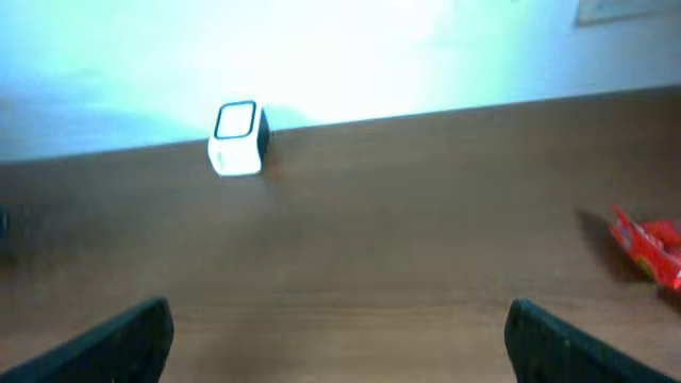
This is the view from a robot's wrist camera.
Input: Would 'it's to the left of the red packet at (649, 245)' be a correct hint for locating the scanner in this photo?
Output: Yes
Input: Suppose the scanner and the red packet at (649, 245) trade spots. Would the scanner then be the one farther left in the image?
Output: No
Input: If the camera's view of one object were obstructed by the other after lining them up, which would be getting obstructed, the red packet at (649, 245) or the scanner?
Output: The scanner
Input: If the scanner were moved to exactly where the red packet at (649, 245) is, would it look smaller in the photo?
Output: No
